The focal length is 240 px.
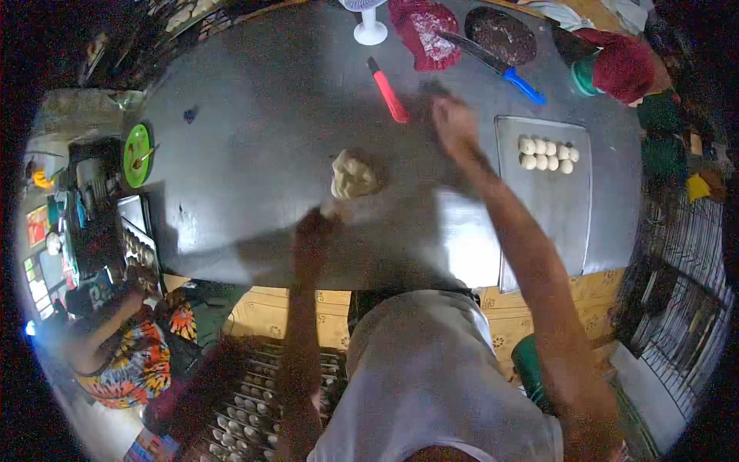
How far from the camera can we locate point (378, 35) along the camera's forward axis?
1.347ft

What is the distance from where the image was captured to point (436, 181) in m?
0.50

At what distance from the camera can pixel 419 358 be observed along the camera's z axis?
360mm

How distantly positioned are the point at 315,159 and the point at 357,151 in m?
0.10

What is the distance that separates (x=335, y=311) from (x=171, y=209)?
1.25 meters

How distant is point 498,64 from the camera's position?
39.1 centimetres

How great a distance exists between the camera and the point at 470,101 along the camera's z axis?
17.64 inches

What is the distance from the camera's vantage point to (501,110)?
0.44m

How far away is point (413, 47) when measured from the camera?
1.389 ft

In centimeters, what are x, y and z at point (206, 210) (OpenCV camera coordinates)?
(-49.5, -6.2, 54.4)

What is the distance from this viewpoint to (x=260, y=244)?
21.89 inches

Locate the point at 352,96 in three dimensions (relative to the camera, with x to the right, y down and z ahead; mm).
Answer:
(-59, -298, 458)

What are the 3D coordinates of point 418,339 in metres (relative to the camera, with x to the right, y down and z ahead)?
(0.073, 0.199, 0.403)

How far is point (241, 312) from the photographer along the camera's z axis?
1.66 metres

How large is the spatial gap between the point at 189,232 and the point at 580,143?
3.828 feet
